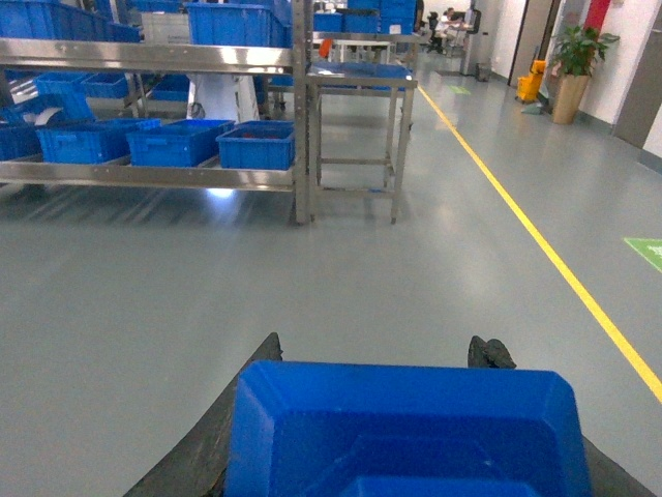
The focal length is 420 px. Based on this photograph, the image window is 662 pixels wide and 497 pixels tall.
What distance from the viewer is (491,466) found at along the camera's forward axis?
0.063 m

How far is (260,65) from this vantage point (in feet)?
5.881

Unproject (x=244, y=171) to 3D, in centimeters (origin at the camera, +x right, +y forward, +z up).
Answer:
(-46.7, 205.7, 43.3)

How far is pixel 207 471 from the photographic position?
2.67 inches

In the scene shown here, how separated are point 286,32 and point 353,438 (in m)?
2.450

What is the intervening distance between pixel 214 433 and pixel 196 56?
2.010 m

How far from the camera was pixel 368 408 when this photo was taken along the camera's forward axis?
0.211 ft

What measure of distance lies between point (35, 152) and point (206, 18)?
1290mm

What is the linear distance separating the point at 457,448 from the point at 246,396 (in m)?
0.034

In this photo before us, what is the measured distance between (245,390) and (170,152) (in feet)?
7.350

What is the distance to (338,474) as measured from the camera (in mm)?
64

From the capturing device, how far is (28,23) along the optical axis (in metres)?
1.734

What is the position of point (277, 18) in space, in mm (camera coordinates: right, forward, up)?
(-318, 2137, 1242)

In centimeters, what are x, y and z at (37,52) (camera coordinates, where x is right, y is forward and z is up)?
(-127.7, 176.3, 87.8)

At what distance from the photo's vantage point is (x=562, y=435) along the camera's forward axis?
0.062 metres

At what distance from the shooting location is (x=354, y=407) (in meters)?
0.064

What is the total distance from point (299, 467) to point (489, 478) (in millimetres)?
29

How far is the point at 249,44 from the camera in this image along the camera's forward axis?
1.765 meters
